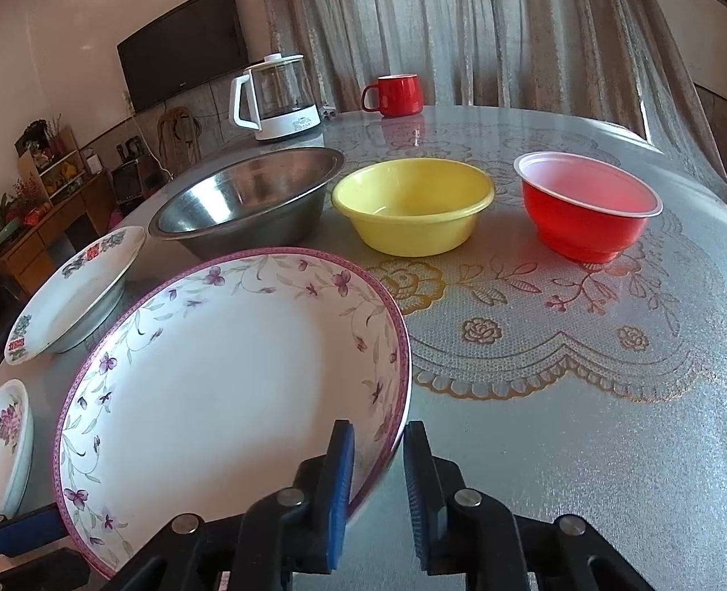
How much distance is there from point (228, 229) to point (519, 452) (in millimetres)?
207

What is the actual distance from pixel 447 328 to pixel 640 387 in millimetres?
112

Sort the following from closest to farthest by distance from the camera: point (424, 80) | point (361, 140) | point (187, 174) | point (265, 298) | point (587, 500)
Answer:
point (587, 500) → point (265, 298) → point (361, 140) → point (187, 174) → point (424, 80)

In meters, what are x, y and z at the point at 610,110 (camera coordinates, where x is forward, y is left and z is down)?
(1.136, -1.113, -0.911)

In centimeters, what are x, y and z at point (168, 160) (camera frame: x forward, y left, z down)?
(201.4, 135.3, -97.7)

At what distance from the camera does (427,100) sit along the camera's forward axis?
5.116 ft

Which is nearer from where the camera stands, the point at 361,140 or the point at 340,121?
the point at 361,140

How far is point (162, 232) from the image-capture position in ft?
0.763

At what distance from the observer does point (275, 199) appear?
0.312 m

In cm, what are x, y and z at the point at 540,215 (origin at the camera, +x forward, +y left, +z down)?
(20.8, -11.8, -5.7)

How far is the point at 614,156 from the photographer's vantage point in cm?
39.9

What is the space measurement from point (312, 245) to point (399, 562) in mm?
225

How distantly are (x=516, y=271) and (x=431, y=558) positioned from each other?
0.191 meters

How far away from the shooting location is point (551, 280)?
201 millimetres

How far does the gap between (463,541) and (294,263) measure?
170 mm

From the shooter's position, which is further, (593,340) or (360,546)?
(593,340)

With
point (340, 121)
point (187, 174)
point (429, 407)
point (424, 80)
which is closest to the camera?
point (429, 407)

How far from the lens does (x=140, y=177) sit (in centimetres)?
201.5

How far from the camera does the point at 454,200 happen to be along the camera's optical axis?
10.42 inches

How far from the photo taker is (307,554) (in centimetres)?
5.6

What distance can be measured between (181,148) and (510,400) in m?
2.470

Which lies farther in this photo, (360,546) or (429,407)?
(429,407)

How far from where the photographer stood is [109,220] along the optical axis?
2.240m
